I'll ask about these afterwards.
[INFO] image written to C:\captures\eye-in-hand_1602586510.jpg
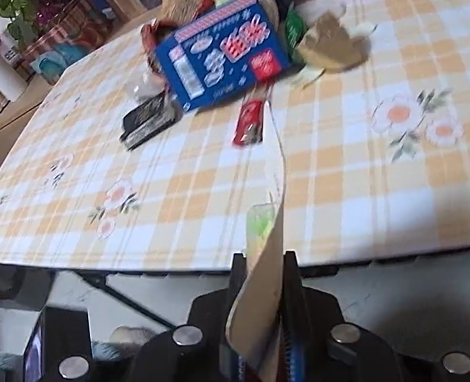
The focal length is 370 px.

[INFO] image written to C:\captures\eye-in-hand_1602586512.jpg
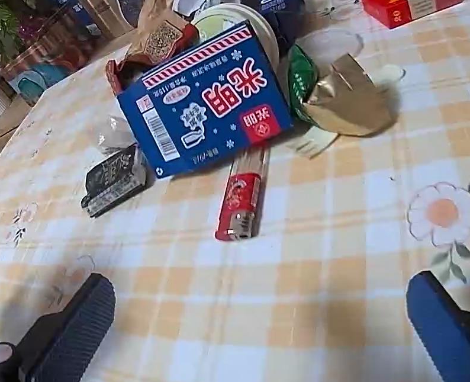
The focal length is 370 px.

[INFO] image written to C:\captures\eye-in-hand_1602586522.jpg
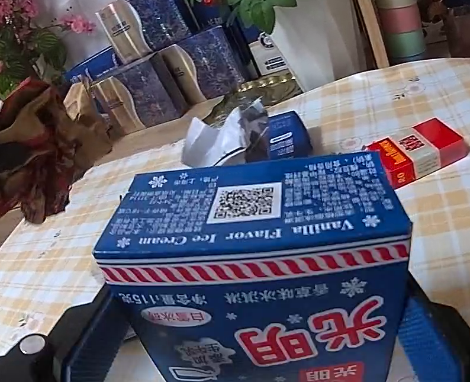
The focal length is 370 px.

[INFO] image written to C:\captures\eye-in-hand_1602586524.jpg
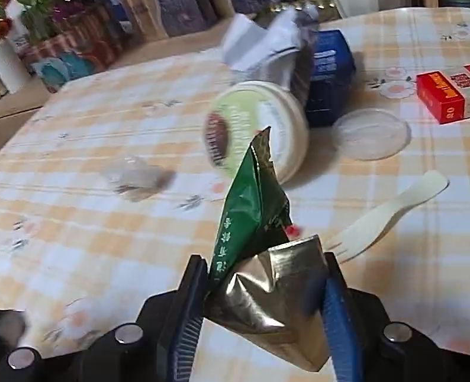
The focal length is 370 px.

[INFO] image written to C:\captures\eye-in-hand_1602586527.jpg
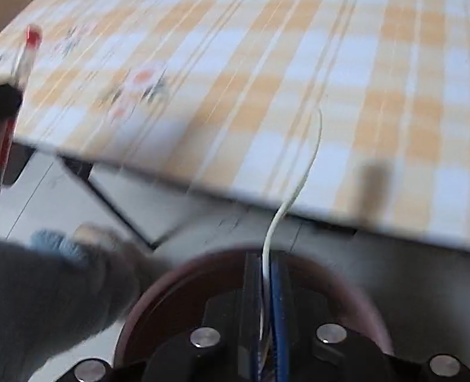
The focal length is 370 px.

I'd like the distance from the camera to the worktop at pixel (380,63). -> It's 21.8 centimeters away.
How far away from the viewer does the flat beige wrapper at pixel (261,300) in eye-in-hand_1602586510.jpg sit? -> Looks like 8.8 centimeters.
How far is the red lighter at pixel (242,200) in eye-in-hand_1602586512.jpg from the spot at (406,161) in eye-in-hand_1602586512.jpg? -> Looks like 10.5 centimeters.
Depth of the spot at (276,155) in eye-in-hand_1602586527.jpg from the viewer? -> 20.2 centimeters from the camera.
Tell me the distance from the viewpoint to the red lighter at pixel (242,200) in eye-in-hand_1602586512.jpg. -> I'd estimate 23.2 centimeters.
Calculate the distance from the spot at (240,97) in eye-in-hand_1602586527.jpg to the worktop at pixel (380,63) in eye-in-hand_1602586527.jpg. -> Around 9.7 centimeters, point to point.
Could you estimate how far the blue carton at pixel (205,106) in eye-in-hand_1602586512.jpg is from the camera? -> Looks like 24.8 centimeters.
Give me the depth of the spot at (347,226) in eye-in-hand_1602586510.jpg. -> About 21.4 centimeters from the camera.
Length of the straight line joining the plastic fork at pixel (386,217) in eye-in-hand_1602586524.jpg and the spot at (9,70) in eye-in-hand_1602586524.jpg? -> It's about 132.8 centimeters.
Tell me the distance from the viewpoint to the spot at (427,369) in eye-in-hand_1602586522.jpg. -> About 7.6 centimeters from the camera.
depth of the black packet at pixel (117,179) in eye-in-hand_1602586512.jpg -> 30.3 centimeters.
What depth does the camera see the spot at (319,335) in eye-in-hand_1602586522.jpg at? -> 9.9 centimeters.
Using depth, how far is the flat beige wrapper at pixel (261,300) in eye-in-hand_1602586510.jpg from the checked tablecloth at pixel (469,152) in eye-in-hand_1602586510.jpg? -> I'd say 18.4 centimeters.
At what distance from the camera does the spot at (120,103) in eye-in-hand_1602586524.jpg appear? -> Looks like 54.6 centimeters.
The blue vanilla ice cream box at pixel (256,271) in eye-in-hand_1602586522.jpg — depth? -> I'd estimate 8.6 centimeters.
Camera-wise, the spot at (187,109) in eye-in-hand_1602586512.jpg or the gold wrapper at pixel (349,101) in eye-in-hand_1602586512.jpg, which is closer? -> The gold wrapper at pixel (349,101) in eye-in-hand_1602586512.jpg is nearer the lens.
